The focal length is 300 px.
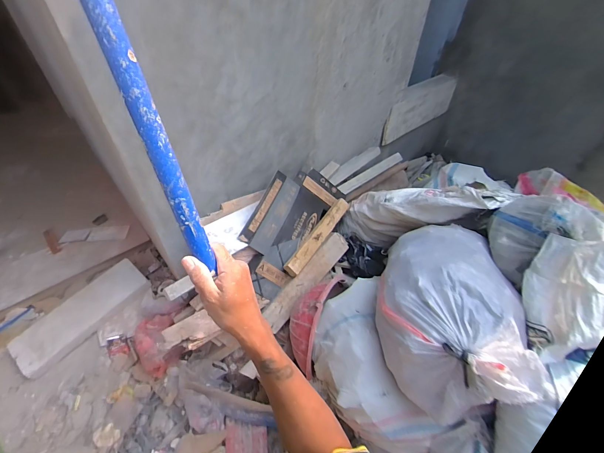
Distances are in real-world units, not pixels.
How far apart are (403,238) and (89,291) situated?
150.0 centimetres

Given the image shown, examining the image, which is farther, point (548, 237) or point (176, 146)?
point (176, 146)

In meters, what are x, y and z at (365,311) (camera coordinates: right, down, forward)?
(0.210, 0.281, 0.978)

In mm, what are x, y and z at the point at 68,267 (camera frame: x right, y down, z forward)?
(-1247, 218, 1586)

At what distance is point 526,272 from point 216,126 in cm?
109.4

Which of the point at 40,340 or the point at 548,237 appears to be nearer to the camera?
the point at 548,237

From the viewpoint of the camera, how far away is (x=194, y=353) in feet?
4.686

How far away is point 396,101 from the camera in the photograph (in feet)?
5.854

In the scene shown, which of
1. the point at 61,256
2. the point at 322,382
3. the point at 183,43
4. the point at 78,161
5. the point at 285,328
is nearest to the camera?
the point at 183,43

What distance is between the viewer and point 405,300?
775 mm

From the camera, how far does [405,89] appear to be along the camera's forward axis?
1.803 metres

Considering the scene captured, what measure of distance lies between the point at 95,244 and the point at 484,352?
1.885 metres

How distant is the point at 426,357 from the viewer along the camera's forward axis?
708 millimetres

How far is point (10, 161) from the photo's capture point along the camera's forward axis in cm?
201.8

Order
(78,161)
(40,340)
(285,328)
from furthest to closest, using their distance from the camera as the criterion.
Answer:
(78,161), (40,340), (285,328)

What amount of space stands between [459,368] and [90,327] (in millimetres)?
1581

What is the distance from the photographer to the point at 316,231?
131.9 centimetres

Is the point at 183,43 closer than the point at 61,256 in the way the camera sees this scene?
Yes

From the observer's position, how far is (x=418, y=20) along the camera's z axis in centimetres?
153.1

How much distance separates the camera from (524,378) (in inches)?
25.07

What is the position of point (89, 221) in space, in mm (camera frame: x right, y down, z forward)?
(-1285, -28, 1797)

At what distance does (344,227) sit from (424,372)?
0.817 m

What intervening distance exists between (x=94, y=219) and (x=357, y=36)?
1.783 m
